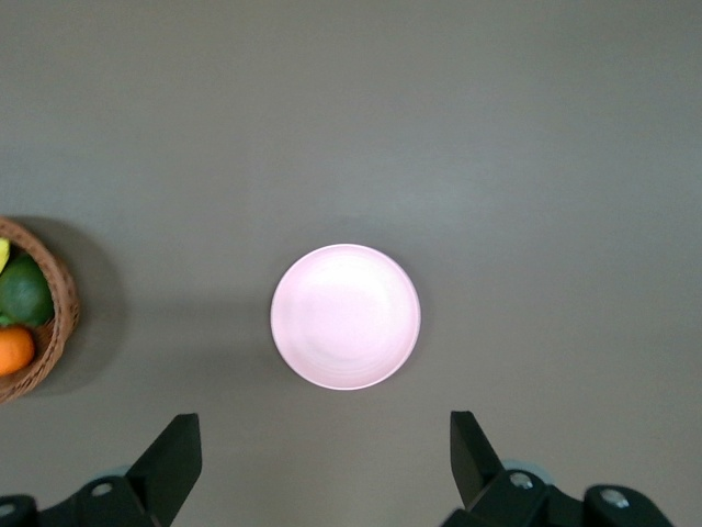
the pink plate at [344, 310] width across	20 cm
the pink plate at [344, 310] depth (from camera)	58 cm
